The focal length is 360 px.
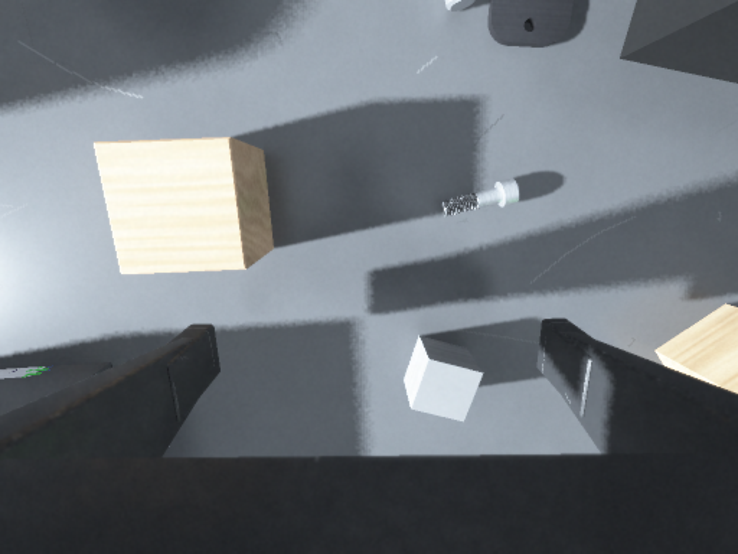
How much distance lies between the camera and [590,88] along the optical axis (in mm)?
126

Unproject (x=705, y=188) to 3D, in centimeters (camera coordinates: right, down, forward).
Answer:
(12.7, -3.4, 13.6)

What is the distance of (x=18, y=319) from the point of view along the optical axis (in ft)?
0.457

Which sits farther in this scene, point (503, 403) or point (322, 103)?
point (503, 403)

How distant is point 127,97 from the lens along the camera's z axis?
0.400 feet

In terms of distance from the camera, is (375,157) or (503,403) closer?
(375,157)

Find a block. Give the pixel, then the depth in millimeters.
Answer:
(441, 378), 129 millimeters

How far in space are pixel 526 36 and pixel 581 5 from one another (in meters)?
0.022

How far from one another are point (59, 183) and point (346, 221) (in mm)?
103

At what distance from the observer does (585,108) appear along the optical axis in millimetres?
128

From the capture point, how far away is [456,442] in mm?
160

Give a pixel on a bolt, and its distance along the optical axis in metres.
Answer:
(485, 198), 0.127 metres

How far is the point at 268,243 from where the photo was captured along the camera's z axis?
5.05 inches

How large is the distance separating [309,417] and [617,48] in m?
0.180

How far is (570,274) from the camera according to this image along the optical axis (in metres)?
0.142

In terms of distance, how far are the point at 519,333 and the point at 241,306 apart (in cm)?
11.3

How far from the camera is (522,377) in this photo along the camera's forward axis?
0.153 metres

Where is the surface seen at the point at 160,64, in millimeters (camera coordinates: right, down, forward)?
(-69, -71, 120)

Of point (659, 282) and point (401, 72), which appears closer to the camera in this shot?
point (401, 72)
